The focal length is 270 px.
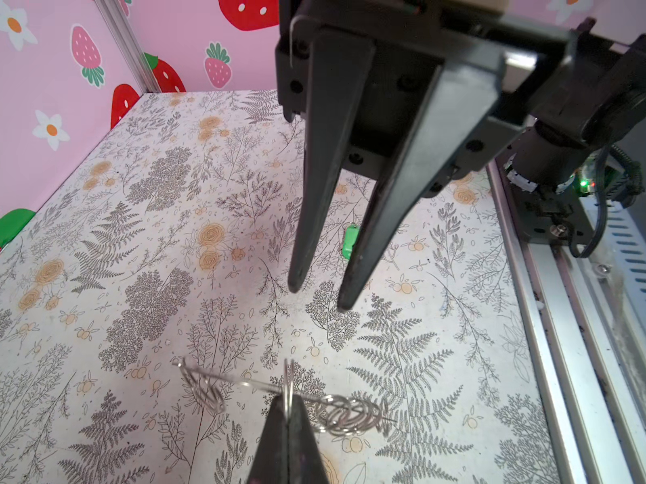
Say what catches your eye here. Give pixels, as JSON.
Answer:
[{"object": "green key tag", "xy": [349, 242]}]

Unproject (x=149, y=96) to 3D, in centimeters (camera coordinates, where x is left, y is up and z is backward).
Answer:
(41.6, 32.6, -61.5)

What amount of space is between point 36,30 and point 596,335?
2.892 feet

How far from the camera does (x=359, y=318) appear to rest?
0.971 feet

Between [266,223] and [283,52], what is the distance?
279mm

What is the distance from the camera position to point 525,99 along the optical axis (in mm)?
110

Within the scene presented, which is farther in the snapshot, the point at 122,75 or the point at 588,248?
the point at 122,75

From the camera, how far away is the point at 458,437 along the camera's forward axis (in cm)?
23.7

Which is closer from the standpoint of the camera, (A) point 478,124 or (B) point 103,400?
(A) point 478,124

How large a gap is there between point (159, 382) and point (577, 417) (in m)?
0.38

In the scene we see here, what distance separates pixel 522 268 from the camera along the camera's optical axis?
328mm

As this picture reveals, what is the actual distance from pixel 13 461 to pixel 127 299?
0.561 feet

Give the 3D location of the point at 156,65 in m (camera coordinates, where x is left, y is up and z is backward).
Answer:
(0.418, 0.411, -0.645)

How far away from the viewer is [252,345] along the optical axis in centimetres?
28.0

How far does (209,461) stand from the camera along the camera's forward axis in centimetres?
22.2

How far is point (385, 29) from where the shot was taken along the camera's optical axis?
0.307 ft

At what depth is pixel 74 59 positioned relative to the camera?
494 millimetres

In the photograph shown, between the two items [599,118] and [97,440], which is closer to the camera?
[97,440]
